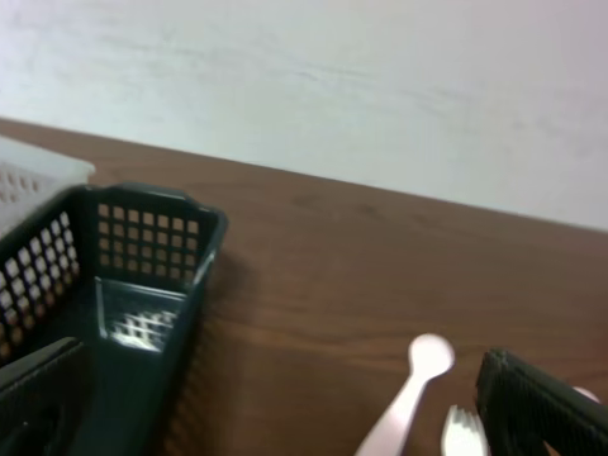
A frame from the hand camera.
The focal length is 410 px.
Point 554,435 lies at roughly 2.9 inches from the camera.
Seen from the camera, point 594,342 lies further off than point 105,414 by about 6.3 inches.
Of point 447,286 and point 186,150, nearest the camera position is point 447,286.
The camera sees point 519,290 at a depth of 18.2 inches.
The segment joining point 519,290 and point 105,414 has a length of 16.6 inches.
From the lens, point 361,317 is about 14.8 inches away.
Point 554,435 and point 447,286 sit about 15.2 inches from each other.
